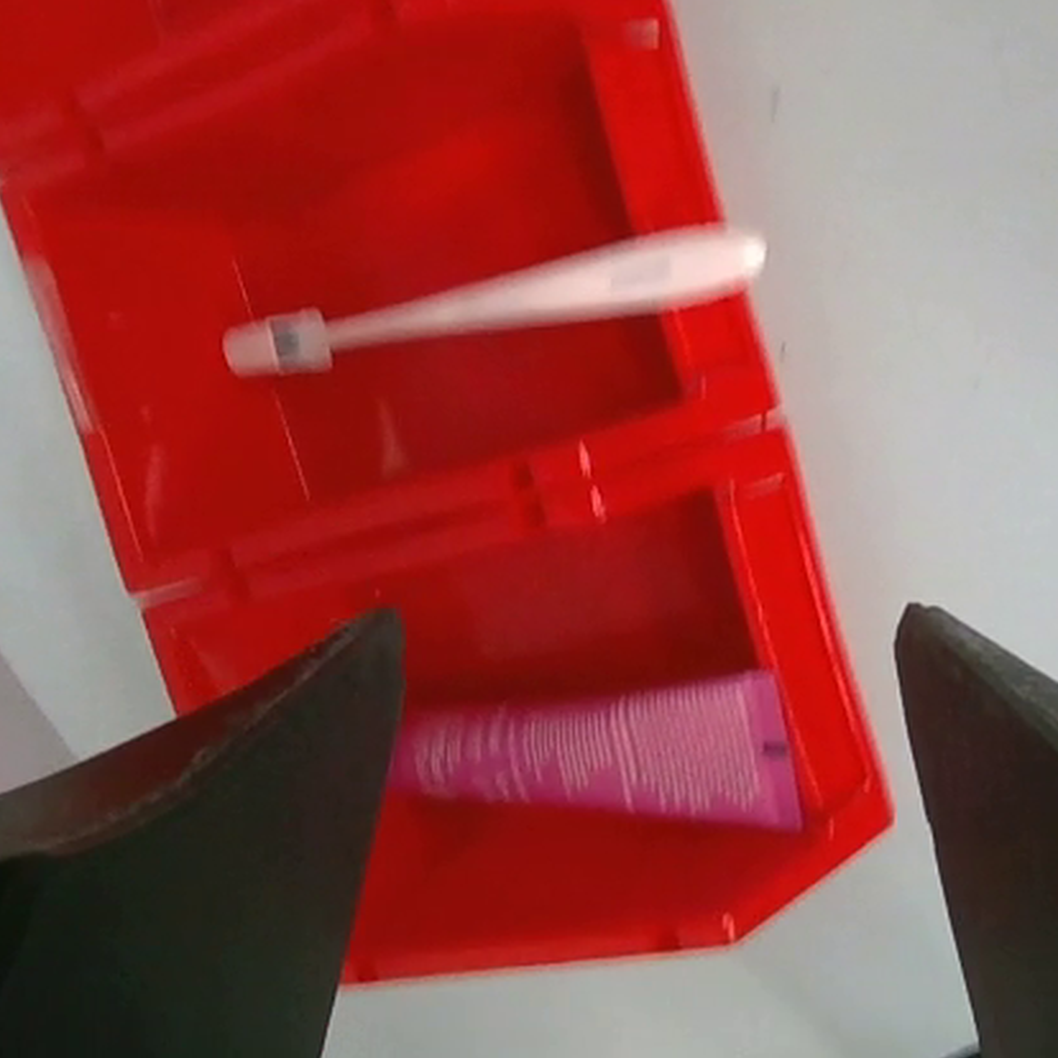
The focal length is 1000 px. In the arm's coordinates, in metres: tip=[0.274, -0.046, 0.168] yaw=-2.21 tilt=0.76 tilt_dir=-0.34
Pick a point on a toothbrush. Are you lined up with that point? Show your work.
Toothbrush: pixel (688, 264)
Going straight down, the gripper lands at: (781, 474)
Gap right in the image: about -0.020 m
Gap up in the image: about 0.055 m
Image right, in the arm's axes = (cos(yaw), sin(yaw)) = (cos(-2.21), sin(-2.21)) = (-0.597, -0.803)
Image up, in the arm's axes = (-sin(yaw), cos(yaw)) = (0.803, -0.597)
Move = gap right * image right + gap up * image up = -0.020 * (-0.597, -0.803) + 0.055 * (0.803, -0.597) = (0.056, -0.017) m
Goal = tip + move = (0.274, -0.046) + (0.056, -0.017) = (0.330, -0.063) m
Length of the move = sqrt(0.056^2 + (-0.017)^2) = 0.059 m
Lined up (within 0.02 m)? 0.059 >= 0.02, so no
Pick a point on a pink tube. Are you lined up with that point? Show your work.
Pink tube: pixel (693, 750)
Going straight down, the gripper lands at: (781, 474)
Gap right in the image: about -0.022 m
Gap up in the image: about -0.076 m
Image right, in the arm's axes = (cos(yaw), sin(yaw)) = (cos(-2.21), sin(-2.21)) = (-0.597, -0.803)
Image up, in the arm's axes = (-sin(yaw), cos(yaw)) = (0.803, -0.597)
Move = gap right * image right + gap up * image up = -0.022 * (-0.597, -0.803) + (-0.076) * (0.803, -0.597) = (-0.048, 0.063) m
Goal = tip + move = (0.274, -0.046) + (-0.048, 0.063) = (0.226, 0.017) m
Length of the move = sqrt((-0.048)^2 + 0.063^2) = 0.079 m
Lined up (within 0.02 m)? 0.079 >= 0.02, so no
